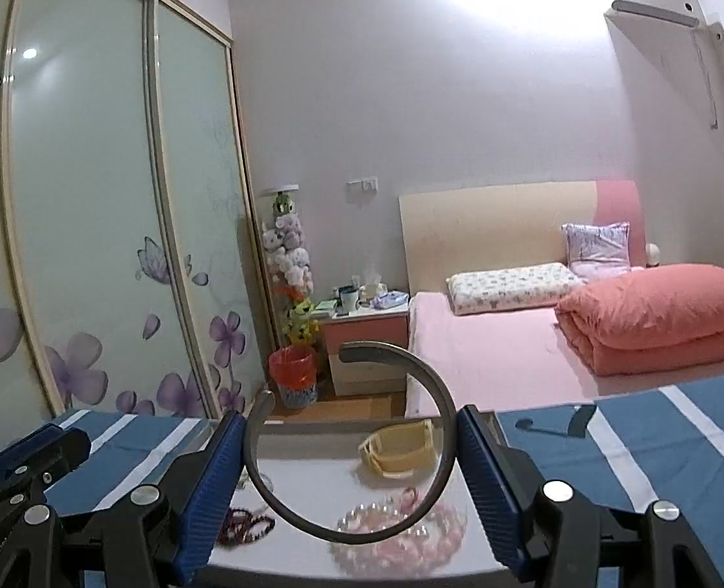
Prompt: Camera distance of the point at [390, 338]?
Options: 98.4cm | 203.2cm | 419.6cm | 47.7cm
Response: 203.2cm

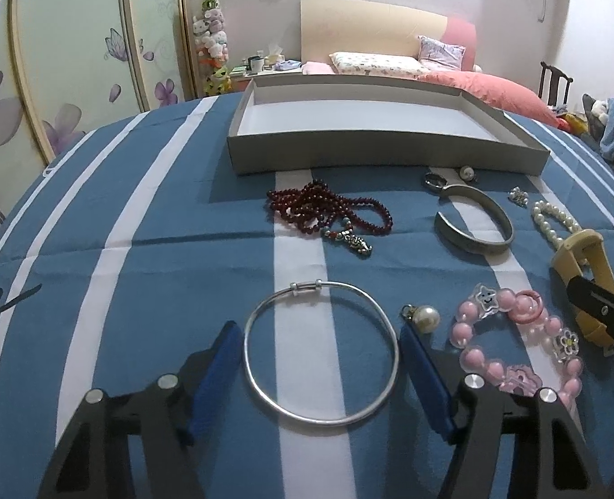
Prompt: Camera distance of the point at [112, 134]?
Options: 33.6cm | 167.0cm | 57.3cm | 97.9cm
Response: 33.6cm

